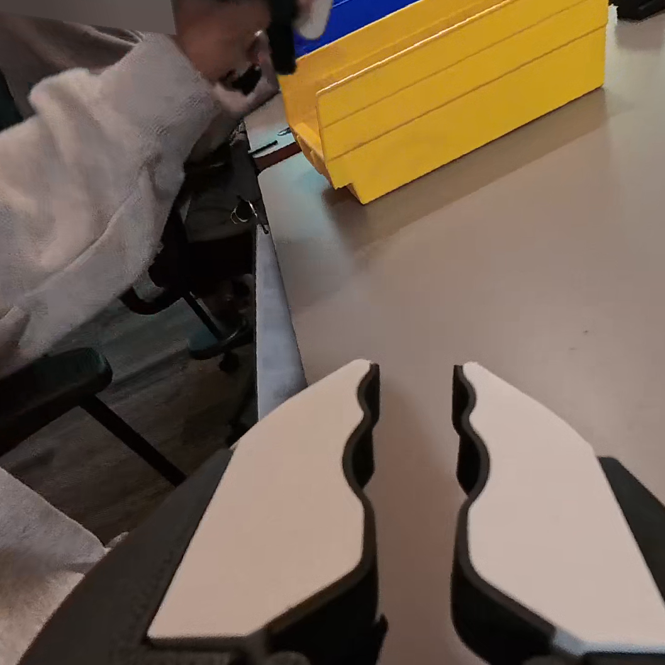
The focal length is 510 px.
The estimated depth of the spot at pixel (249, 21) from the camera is 45 cm.
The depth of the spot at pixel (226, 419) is 161 cm.
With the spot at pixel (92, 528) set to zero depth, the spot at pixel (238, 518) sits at -141 cm.
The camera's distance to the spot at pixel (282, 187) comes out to 64 cm.
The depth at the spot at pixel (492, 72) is 46 cm.
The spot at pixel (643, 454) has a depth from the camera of 18 cm.
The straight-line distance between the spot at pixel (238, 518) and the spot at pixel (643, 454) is 18 cm.
